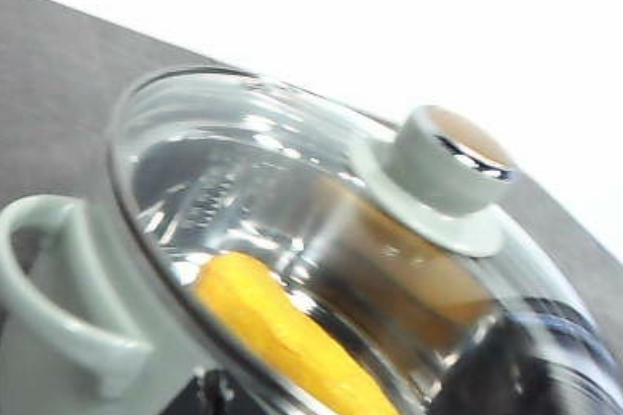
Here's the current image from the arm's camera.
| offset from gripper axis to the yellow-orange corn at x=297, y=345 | 3.8 cm to the right, 8.2 cm down |
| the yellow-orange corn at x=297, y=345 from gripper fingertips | 19.4 cm |
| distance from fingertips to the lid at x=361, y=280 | 27.9 cm |
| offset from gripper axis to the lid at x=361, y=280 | 8.2 cm to the right, 8.4 cm down |
